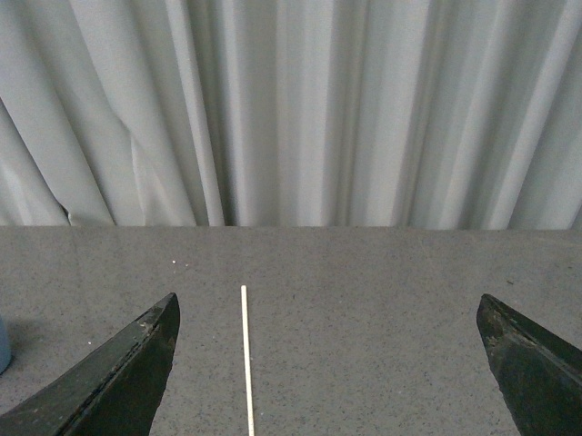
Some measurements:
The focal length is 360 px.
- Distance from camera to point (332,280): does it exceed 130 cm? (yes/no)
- No
